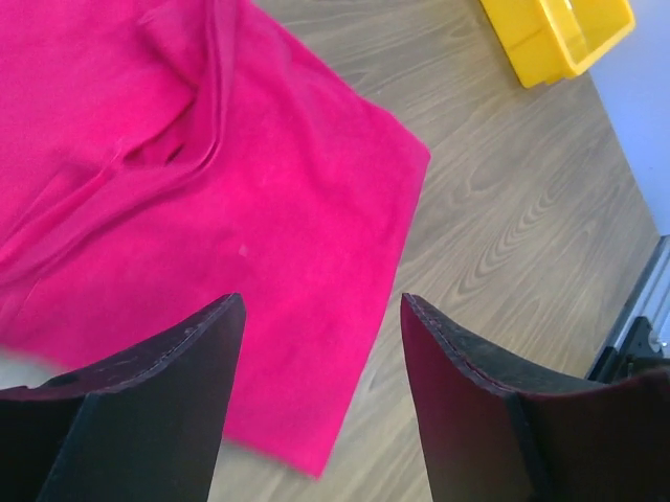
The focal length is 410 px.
The distance between the lens and point (501,31) is 466 mm.
Depth-wise, of point (407,246) and point (193,348), the nearer is point (193,348).
Of point (393,433) and point (510,121), the shallower in depth is point (393,433).
Straight-line distance, point (501,31) to point (510,121): 106 mm.
In terms of distance to the camera, between point (112,456) and point (157,118) the larger belongs to point (157,118).
